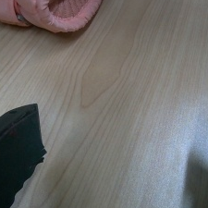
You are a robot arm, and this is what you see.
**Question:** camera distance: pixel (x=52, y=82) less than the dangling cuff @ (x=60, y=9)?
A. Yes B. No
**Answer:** A

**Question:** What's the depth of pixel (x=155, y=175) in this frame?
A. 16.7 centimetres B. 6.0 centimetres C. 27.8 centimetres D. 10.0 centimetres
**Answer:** D

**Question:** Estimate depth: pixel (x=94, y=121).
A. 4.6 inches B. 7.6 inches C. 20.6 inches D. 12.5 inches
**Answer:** A

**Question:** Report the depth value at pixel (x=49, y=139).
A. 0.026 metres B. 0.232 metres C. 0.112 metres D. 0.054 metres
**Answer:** C

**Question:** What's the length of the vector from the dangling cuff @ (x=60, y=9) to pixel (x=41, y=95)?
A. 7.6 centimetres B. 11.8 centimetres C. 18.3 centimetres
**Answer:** A

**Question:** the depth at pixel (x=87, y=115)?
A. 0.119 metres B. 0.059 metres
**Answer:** A

